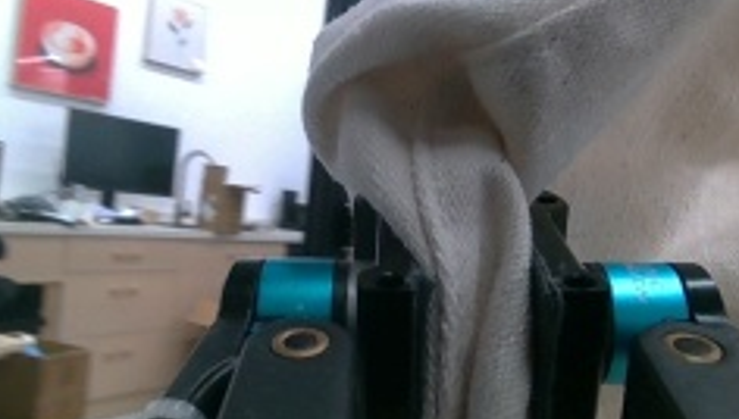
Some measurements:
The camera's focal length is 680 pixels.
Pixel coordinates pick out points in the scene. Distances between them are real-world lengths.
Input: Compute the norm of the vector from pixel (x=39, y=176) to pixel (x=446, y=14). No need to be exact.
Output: 3.6 m
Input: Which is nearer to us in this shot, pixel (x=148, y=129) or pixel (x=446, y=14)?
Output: pixel (x=446, y=14)
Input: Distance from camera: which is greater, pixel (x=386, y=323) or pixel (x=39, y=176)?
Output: pixel (x=39, y=176)
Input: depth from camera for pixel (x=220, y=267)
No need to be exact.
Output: 3.5 m
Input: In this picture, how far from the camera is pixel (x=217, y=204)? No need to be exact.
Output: 3.6 m
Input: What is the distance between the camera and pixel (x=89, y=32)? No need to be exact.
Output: 3.5 m
